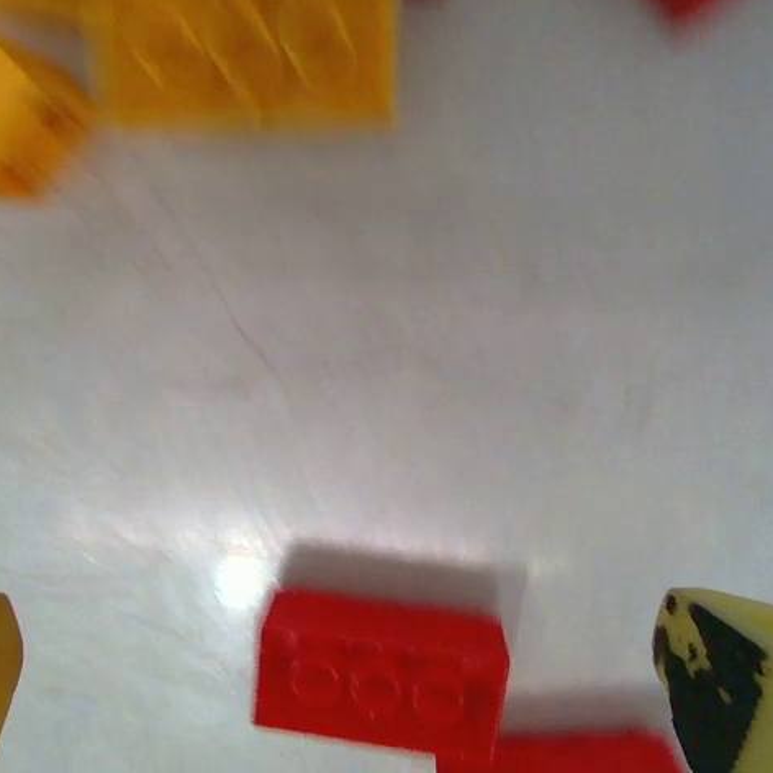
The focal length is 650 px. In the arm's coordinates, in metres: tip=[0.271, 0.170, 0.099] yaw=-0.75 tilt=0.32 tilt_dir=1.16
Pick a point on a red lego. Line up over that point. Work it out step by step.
Red lego: pixel (382, 673)
Spot straight below the gripper: (366, 462)
Error right in the image ~ 0.005 m
Error up in the image ~ -0.051 m
Image right, in the arm's axes = (cos(yaw), sin(yaw)) = (cos(-0.75), sin(-0.75)) = (0.732, -0.682)
Image up, in the arm's axes = (-sin(yaw), cos(yaw)) = (0.682, 0.732)
Move = error right * image right + error up * image up = 0.005 * (0.732, -0.682) + (-0.051) * (0.682, 0.732) = (-0.031, -0.041) m
Target = tip + move = (0.271, 0.170) + (-0.031, -0.041) = (0.240, 0.129) m
Length of the move = sqrt((-0.031)**2 + (-0.041)**2) = 0.051 m
Lined up already (within 0.02 m)? 0.051 >= 0.02, so no
